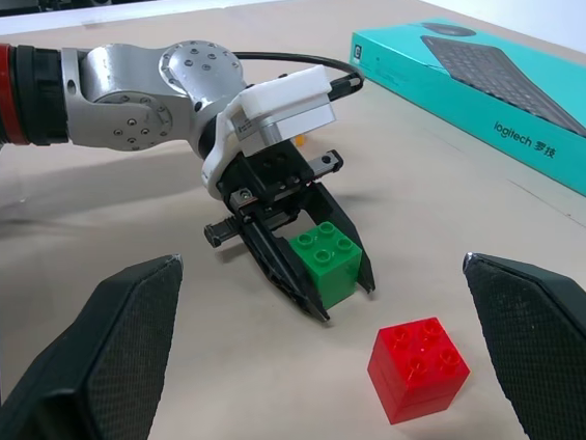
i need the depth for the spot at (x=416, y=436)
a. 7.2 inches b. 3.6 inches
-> a
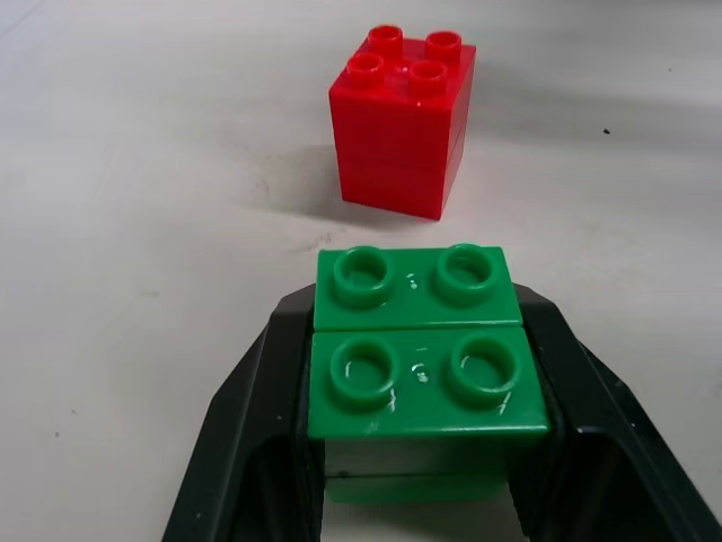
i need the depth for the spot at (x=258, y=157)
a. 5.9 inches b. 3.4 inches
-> a
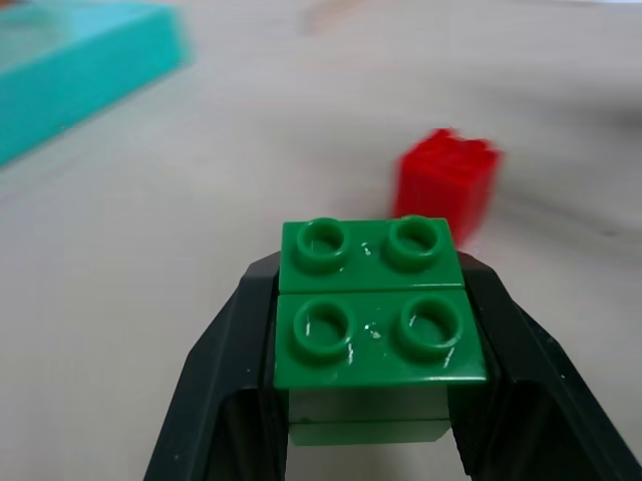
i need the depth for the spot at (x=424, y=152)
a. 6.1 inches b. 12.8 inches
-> a
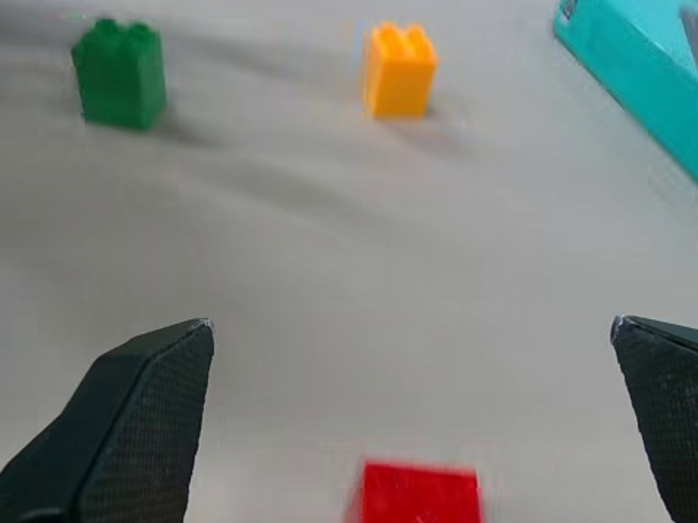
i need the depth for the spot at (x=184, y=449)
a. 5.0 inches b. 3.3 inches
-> b
